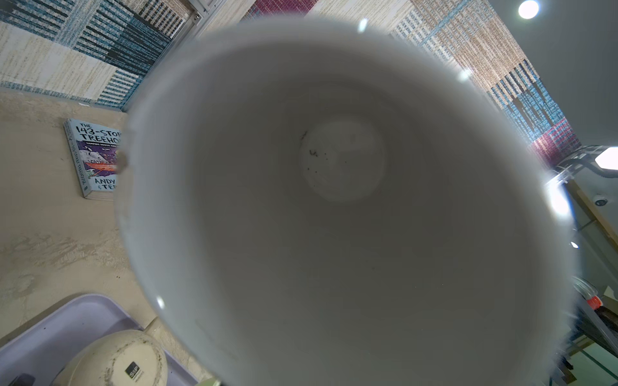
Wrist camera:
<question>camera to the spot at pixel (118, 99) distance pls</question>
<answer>664 mm</answer>
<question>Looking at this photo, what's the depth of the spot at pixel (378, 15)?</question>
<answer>601 mm</answer>
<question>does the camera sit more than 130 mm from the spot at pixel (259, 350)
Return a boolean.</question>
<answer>False</answer>
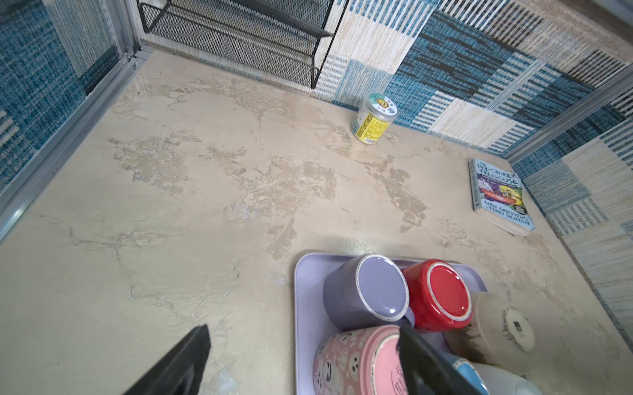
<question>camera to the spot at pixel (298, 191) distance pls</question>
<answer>418 mm</answer>
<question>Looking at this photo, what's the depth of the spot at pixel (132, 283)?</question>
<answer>267 mm</answer>
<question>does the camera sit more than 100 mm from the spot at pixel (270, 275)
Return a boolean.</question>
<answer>True</answer>
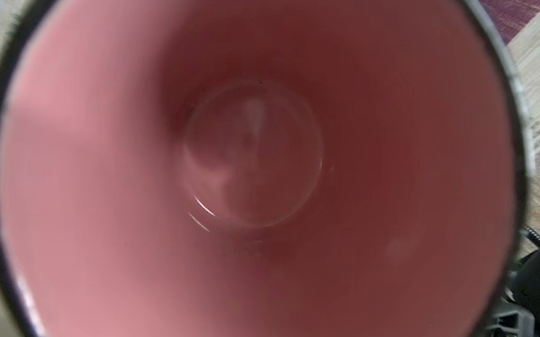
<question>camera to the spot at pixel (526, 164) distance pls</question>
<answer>54 mm</answer>
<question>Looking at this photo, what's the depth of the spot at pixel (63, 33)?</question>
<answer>51 mm</answer>
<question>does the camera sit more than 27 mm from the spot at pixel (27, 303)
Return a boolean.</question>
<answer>True</answer>
